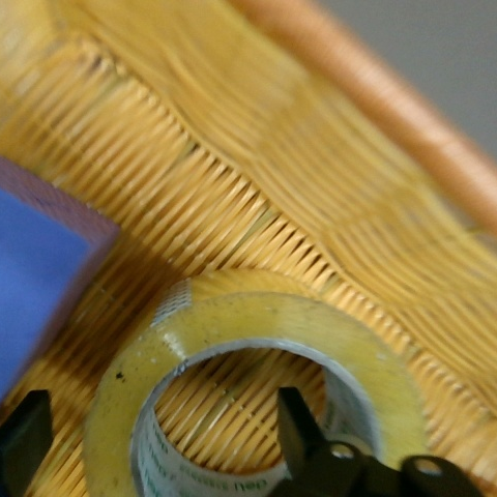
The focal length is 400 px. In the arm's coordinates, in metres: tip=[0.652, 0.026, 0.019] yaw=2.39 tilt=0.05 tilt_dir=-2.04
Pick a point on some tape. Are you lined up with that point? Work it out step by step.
Tape: pixel (225, 311)
Spot straight below the gripper: (168, 379)
Gap right in the image ≈ 0.021 m
Gap up in the image ≈ 0.045 m
Image right, in the arm's axes = (cos(yaw), sin(yaw)) = (cos(2.39), sin(2.39)) = (-0.731, 0.683)
Image up, in the arm's axes = (-sin(yaw), cos(yaw)) = (-0.683, -0.731)
Move = gap right × image right + gap up × image up = 0.021 × (-0.731, 0.683) + 0.045 × (-0.683, -0.731) = (-0.046, -0.019) m
Target = tip + move = (0.652, 0.026) + (-0.046, -0.019) = (0.606, 0.007) m
Length of the move = √((-0.046)² + (-0.019)²) = 0.050 m
Lined up (within 0.02 m)? 0.050 ≥ 0.02, so no
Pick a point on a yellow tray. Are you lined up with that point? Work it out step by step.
Yellow tray: pixel (234, 129)
Spot straight below the gripper: (168, 379)
Gap right in the image ≈ 0.028 m
Gap up in the image ≈ 0.106 m
Image right, in the arm's axes = (cos(yaw), sin(yaw)) = (cos(2.39), sin(2.39)) = (-0.731, 0.683)
Image up, in the arm's axes = (-sin(yaw), cos(yaw)) = (-0.683, -0.731)
Move = gap right × image right + gap up × image up = 0.028 × (-0.731, 0.683) + 0.106 × (-0.683, -0.731) = (-0.093, -0.058) m
Target = tip + move = (0.652, 0.026) + (-0.093, -0.058) = (0.559, -0.032) m
Length of the move = √((-0.093)² + (-0.058)²) = 0.110 m
Lined up (within 0.02 m)? 0.110 ≥ 0.02, so no
